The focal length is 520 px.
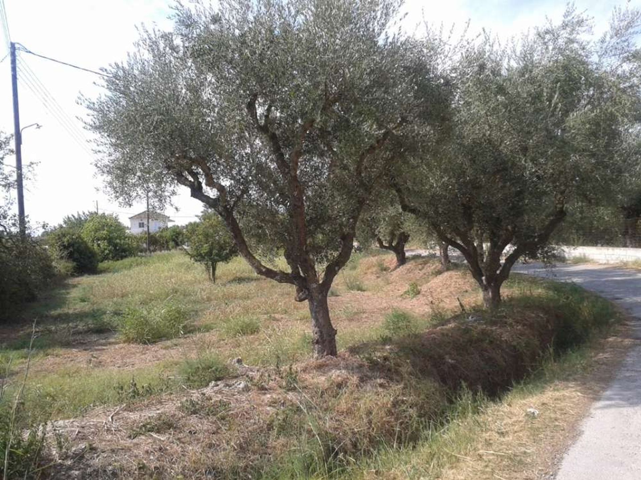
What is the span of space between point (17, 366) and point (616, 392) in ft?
35.0

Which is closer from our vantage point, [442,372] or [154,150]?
[154,150]

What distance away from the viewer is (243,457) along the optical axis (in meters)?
5.14

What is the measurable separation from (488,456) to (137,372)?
660 cm

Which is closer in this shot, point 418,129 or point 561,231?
point 418,129

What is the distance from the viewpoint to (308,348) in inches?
390

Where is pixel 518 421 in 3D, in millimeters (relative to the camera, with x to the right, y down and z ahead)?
(2129, 1956, 5582)

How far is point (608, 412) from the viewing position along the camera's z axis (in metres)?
5.84

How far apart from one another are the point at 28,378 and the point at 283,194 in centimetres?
583

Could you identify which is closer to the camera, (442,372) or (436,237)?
(442,372)

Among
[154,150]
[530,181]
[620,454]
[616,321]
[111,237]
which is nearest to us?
[620,454]

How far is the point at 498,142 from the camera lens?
9.48m

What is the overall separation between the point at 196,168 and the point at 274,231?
5.03 feet

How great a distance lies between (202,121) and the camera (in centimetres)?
679

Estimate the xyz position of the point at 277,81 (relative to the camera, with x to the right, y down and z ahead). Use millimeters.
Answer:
(-536, -1994, 6527)

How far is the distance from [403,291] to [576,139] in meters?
12.7

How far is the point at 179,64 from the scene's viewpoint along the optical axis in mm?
7027

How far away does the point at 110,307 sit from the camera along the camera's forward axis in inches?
731

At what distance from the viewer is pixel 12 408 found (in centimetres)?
464

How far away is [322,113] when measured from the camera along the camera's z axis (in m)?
6.82

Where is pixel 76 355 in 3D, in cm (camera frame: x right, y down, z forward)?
(-544, 258, 1155)

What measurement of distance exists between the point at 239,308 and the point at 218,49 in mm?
11016

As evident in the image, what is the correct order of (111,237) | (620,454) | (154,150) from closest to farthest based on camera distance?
(620,454) → (154,150) → (111,237)
